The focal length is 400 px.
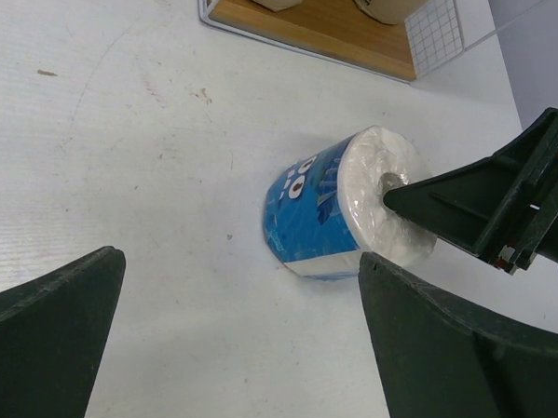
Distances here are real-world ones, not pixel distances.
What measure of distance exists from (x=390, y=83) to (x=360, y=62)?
2.44 inches

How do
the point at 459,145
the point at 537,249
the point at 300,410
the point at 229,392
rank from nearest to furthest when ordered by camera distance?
the point at 537,249
the point at 229,392
the point at 300,410
the point at 459,145

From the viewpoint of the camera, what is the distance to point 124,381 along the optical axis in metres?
0.264

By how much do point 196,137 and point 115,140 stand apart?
0.068 metres

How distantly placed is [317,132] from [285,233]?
139mm

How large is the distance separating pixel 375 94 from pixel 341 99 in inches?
2.41

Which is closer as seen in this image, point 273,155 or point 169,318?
point 169,318

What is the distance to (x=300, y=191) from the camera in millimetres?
320

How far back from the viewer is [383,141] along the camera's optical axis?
1.022 ft

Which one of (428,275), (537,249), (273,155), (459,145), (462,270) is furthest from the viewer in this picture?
(459,145)

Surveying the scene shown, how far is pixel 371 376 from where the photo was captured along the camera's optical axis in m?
0.386

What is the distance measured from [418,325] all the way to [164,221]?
244 mm

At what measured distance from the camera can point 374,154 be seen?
30.4 centimetres

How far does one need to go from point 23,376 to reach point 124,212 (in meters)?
0.220

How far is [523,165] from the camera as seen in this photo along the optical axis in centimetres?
26.0

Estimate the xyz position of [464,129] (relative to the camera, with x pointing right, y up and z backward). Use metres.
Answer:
(0.263, 0.113, -0.591)

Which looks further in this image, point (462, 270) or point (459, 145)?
point (459, 145)

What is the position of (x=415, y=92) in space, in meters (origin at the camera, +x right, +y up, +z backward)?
(0.178, 0.154, -0.544)

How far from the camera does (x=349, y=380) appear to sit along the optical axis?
0.370m

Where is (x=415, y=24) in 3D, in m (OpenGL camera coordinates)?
(0.182, 0.247, -0.550)

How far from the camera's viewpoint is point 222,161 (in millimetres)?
350

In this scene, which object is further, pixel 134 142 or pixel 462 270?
pixel 462 270

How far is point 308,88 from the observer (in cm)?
43.2
